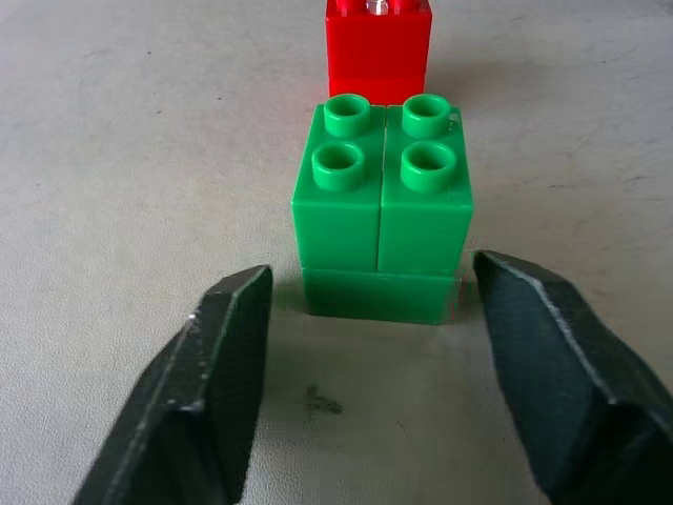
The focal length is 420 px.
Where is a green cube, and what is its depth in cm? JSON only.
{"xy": [338, 192], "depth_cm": 8.0}
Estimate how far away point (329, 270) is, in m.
0.091
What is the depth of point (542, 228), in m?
0.114
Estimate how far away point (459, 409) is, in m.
0.087
